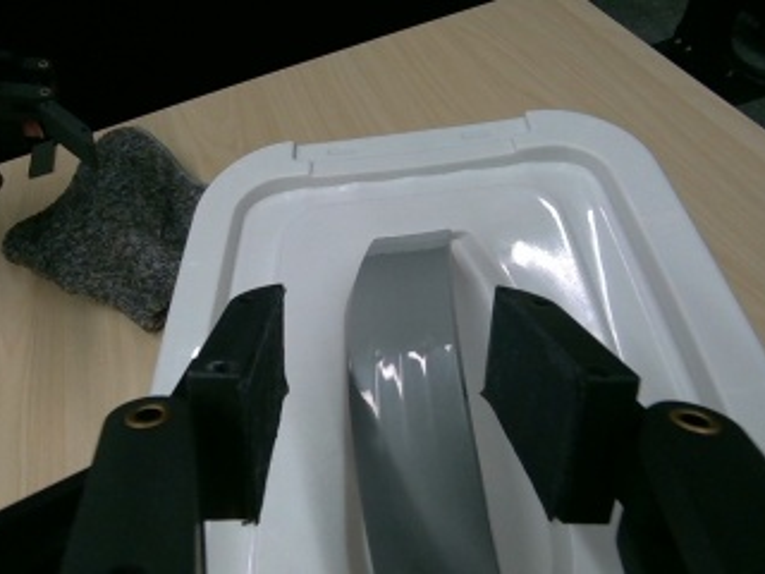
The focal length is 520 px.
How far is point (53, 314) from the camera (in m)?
0.358
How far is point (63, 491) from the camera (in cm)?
6.3
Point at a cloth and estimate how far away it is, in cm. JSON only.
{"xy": [103, 242], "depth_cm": 33.6}
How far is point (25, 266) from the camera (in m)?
0.361
